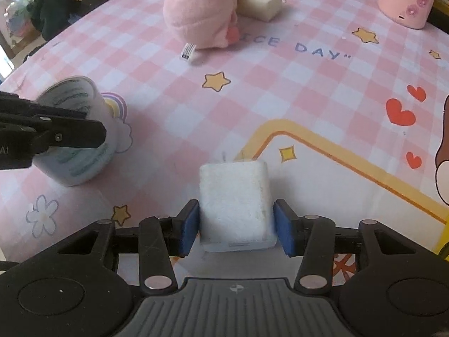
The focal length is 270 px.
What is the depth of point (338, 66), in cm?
25.1
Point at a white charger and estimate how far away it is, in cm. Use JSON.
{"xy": [233, 196], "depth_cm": 13.2}
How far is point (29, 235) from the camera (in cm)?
16.2
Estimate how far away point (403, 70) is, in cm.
24.9
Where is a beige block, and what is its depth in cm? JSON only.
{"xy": [260, 1], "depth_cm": 28.1}
